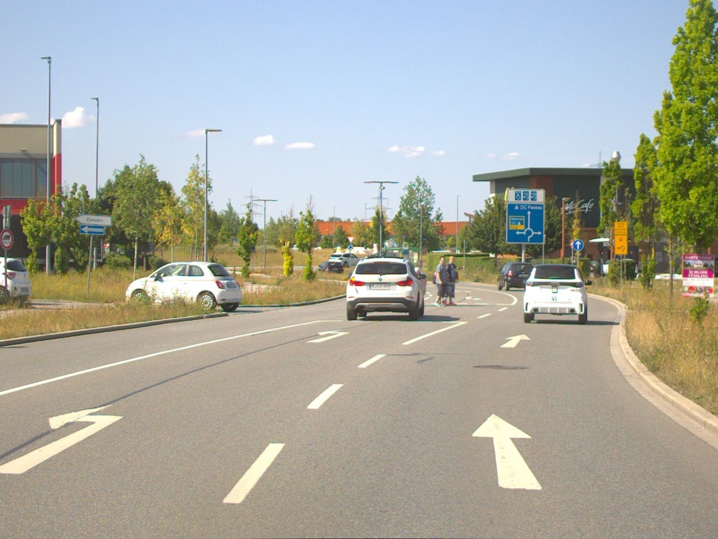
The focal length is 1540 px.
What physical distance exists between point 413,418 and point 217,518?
5.75 m

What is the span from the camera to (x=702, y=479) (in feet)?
35.6

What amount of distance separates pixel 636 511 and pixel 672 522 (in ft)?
1.29

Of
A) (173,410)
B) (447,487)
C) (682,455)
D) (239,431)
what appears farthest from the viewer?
(173,410)

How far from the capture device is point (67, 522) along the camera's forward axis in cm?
865

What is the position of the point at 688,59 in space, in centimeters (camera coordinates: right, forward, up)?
(658, 3071, 416)

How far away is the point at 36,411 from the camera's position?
48.1 feet

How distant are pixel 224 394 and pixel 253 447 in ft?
14.8

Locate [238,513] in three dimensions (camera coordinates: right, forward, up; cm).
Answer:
(-70, 891, -140)

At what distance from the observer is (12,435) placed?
1278 cm

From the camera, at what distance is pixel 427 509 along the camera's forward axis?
30.6 feet

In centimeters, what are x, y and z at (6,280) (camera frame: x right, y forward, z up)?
(-1101, 4796, -36)

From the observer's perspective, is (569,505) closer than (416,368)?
Yes

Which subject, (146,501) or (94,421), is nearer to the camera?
(146,501)

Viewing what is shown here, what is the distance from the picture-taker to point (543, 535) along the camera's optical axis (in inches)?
333

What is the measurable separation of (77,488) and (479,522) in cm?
275

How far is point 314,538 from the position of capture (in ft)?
27.1

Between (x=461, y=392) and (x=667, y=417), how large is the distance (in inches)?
118

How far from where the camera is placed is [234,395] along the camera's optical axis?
1662 cm

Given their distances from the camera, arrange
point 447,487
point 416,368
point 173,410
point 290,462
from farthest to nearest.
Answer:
point 416,368, point 173,410, point 290,462, point 447,487

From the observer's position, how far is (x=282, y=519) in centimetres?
888

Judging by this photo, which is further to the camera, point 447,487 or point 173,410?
point 173,410

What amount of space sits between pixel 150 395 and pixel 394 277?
20964 mm
